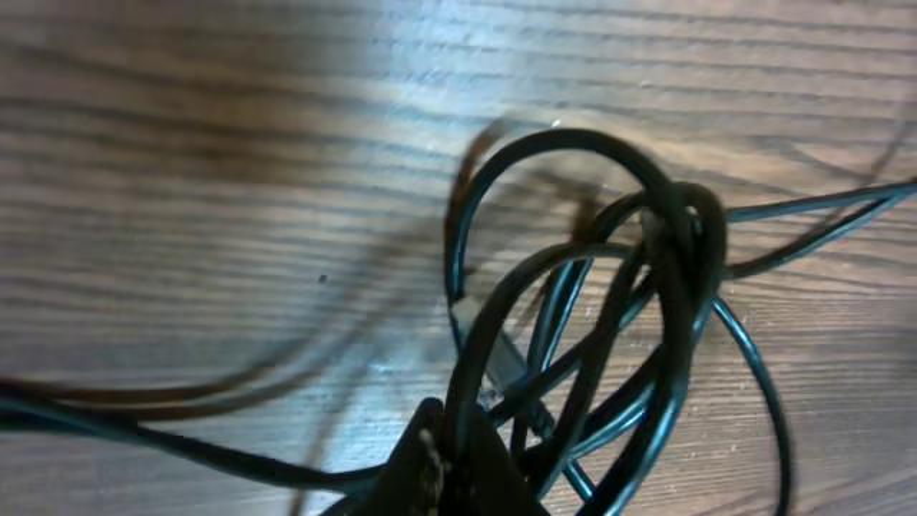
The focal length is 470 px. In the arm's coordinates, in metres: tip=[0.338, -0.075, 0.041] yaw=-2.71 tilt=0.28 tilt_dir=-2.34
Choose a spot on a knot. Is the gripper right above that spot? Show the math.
Knot: at (685, 235)
Where the gripper would land: (412, 312)
Gap right in the picture ≈ 0.057 m
Gap up in the picture ≈ 0.033 m
Picture right, in the arm's axes = (cos(yaw), sin(yaw)) = (cos(-2.71), sin(-2.71)) = (-0.908, -0.418)
Picture up, in the arm's axes = (-sin(yaw), cos(yaw)) = (0.418, -0.908)
Move = gap right × picture right + gap up × picture up = 0.057 × (-0.908, -0.418) + 0.033 × (0.418, -0.908) = (-0.038, -0.054) m
New position = tip + move = (0.338, -0.075) + (-0.038, -0.054) = (0.300, -0.129) m
Length of the move = √((-0.038)² + (-0.054)²) = 0.066 m
Lined up (within 0.02 m)? 0.066 ≥ 0.02, so no
